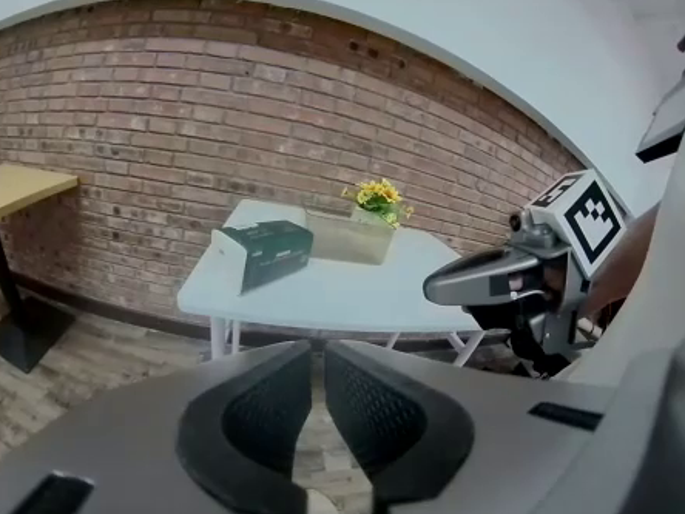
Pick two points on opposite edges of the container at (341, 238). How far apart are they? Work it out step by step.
Actual size ~ 10.3 cm
Opposite edges: (347, 259), (350, 216)
Apparent size = sqrt((350 - 347)**2 + (259 - 216)**2) = 43 px
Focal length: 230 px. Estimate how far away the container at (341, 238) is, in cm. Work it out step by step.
Distance = focal length * actual size / apparent size = 230 * 10.3 / 43 = 55.1 cm
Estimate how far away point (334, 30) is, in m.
0.680
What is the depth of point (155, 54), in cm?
61.4
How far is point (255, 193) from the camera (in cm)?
85.0
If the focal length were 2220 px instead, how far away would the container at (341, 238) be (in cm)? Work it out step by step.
Distance = focal length * actual size / apparent size = 2220 * 10.3 / 43 = 531.8 cm
